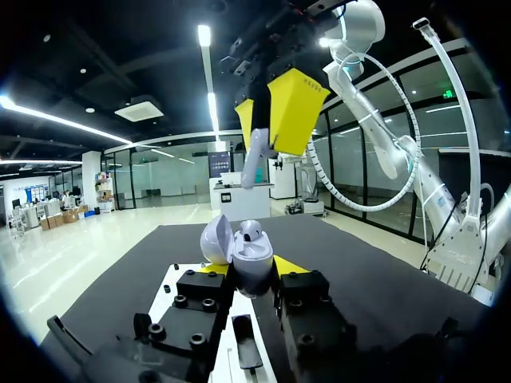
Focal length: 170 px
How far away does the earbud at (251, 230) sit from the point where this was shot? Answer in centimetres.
about 11.2 cm
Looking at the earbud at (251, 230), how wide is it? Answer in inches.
about 0.6 in
